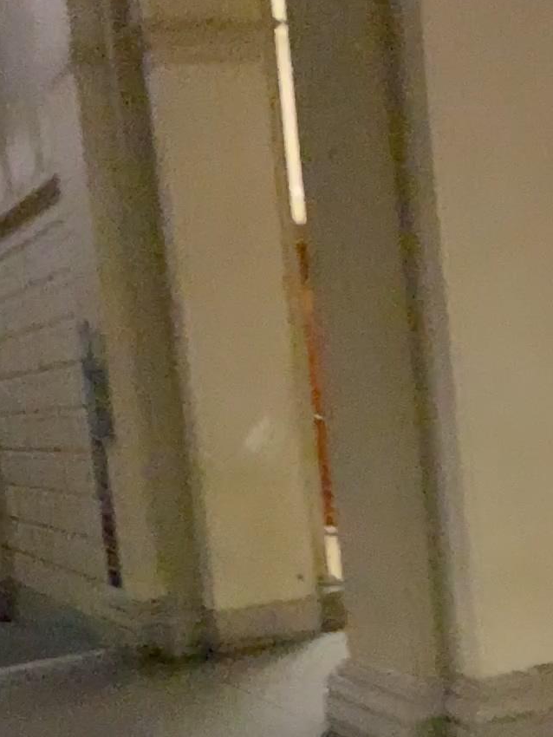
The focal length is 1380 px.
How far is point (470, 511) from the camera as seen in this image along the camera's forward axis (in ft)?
15.5

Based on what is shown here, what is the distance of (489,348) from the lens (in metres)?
4.78

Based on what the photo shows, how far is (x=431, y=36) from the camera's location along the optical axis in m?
4.81

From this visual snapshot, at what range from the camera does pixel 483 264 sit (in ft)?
15.7

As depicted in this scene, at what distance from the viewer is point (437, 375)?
474 cm

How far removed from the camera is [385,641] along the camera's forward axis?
4.89 m

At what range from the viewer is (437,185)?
4776mm

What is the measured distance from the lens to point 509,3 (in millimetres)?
4877

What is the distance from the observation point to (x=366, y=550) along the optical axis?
4935 mm
